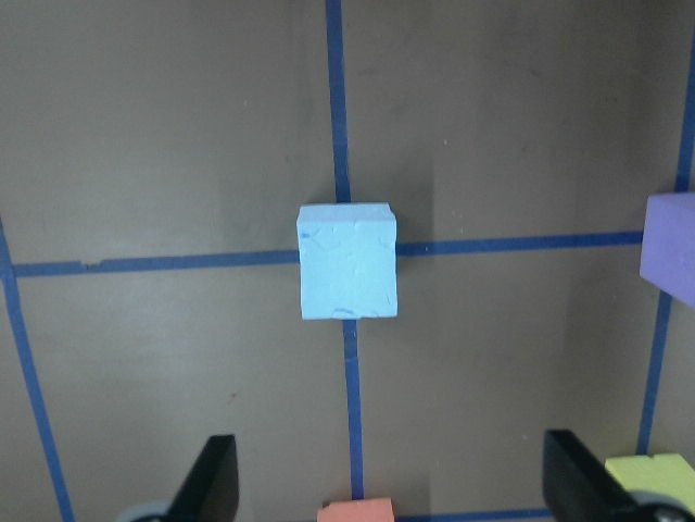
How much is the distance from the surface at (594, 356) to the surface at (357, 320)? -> around 0.184 meters
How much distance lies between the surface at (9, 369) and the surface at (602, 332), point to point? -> around 0.450 meters
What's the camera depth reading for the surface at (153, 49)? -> around 0.318 meters
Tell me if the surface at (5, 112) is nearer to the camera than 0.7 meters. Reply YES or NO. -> YES
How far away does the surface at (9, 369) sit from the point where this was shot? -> around 0.381 meters
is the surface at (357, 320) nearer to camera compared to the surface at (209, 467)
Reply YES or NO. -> NO
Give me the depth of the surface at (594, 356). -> around 0.387 meters
